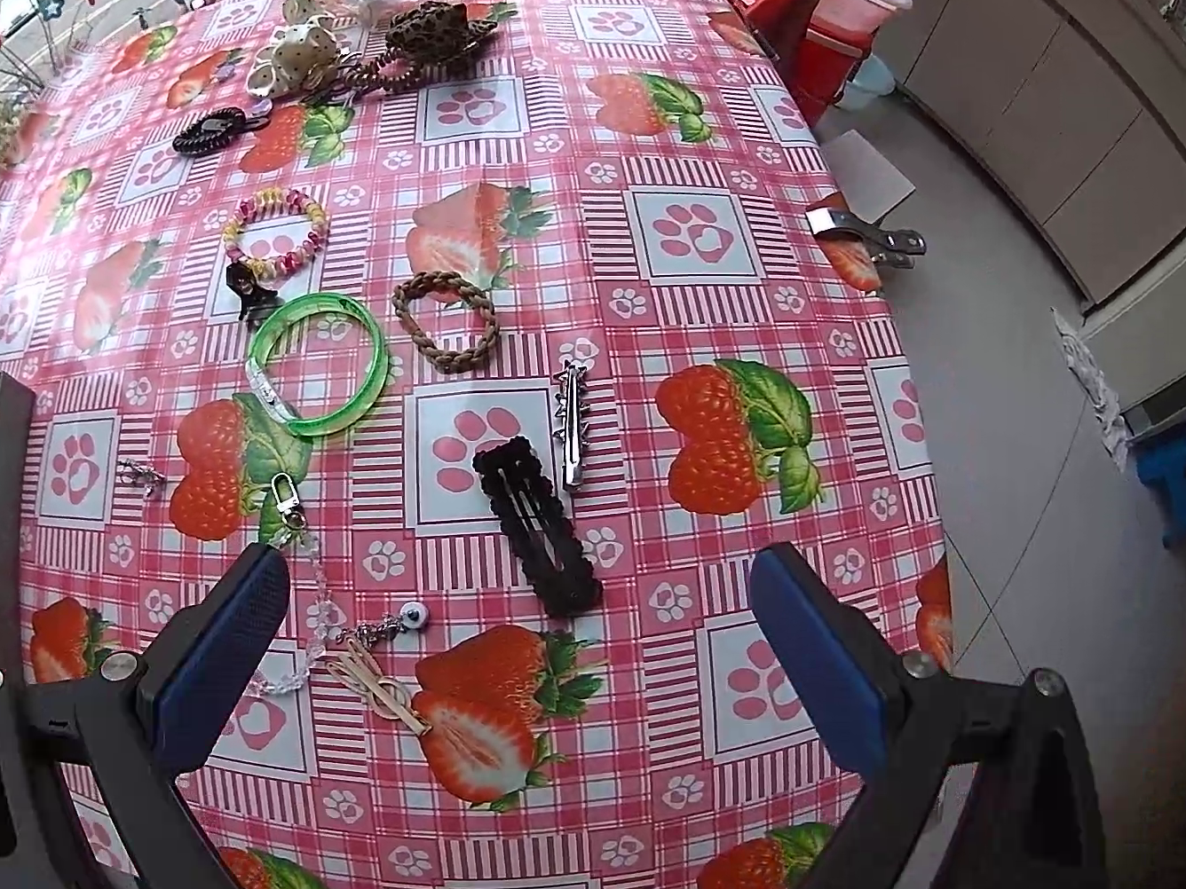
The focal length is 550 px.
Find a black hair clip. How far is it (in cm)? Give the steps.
Pixel: (541, 530)
Edge pixels: (496, 444), (580, 615)
Apparent span = √((580 − 496)² + (615 − 444)²) = 191 px
Actual span ≈ 8.4 cm
Depth = focal length × actual span / apparent span = 550 × 8.4 / 191 = 24.2 cm
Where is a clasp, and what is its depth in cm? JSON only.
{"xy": [291, 511], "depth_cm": 23.9}
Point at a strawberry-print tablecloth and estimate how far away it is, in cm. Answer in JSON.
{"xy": [710, 321], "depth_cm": 27.7}
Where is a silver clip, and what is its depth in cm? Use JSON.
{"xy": [573, 423], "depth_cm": 24.9}
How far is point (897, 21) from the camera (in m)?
0.972
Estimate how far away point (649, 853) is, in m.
0.179
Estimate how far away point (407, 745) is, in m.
0.203
